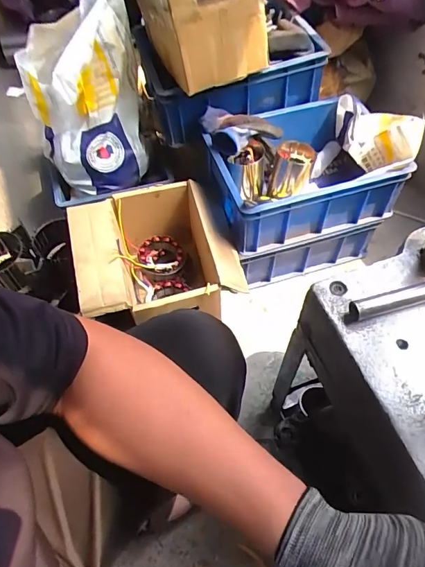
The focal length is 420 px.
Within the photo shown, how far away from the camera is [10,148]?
134.9 cm

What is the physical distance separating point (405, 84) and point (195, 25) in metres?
0.729

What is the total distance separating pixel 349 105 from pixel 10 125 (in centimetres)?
107.6

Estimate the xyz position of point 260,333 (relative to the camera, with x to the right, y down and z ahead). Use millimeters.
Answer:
(125, 130, 1072)

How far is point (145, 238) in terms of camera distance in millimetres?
1054

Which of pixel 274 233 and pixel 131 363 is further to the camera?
pixel 274 233

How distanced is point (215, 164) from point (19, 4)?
1.174 m

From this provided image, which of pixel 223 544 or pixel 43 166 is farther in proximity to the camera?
pixel 43 166

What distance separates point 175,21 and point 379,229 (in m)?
0.772

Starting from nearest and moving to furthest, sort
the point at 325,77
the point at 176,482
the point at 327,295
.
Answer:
1. the point at 176,482
2. the point at 327,295
3. the point at 325,77

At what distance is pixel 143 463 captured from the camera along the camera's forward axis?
0.336 metres

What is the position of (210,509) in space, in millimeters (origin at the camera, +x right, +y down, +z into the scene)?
(-2, 181, 324)

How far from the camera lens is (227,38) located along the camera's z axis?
79.5cm

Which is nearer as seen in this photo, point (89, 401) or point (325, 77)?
point (89, 401)

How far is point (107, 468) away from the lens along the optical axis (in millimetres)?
420

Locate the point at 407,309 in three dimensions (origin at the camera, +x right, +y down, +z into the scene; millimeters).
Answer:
(239, 32, 503)

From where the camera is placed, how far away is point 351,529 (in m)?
0.291

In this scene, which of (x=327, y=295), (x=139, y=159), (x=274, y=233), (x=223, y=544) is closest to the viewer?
(x=327, y=295)

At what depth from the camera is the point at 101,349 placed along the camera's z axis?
0.353 meters

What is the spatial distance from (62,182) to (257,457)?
91.3 centimetres

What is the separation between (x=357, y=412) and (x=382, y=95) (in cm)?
96.5

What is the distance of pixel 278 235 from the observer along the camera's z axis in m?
0.908

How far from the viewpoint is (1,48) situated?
156.5 cm
